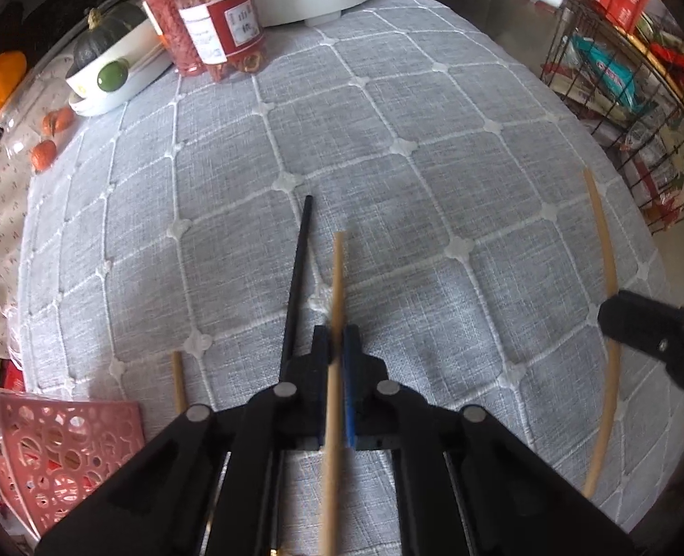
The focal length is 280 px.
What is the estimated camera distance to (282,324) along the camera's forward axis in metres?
0.130

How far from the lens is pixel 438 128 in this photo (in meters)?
0.153

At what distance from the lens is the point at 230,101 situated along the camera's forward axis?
0.562ft

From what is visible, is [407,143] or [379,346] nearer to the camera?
[379,346]

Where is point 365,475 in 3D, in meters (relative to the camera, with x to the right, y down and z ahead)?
(0.012, 0.093, 0.108)

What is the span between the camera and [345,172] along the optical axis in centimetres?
14.9

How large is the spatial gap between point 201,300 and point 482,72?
0.878 ft

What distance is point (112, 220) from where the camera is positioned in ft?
0.499

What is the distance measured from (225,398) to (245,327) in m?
0.038

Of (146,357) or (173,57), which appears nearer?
(146,357)

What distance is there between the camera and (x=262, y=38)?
158 mm

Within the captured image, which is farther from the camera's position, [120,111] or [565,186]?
[120,111]

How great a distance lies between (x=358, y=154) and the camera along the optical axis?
0.495 ft

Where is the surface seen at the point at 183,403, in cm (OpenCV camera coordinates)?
(-8.3, 6.7, 12.1)

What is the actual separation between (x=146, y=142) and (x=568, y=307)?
0.319m

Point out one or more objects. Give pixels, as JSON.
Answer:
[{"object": "pink perforated plastic basket", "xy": [59, 450]}, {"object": "light wooden chopstick", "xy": [337, 323]}]

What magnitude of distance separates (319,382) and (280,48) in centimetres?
26.5

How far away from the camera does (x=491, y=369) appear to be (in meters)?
0.117
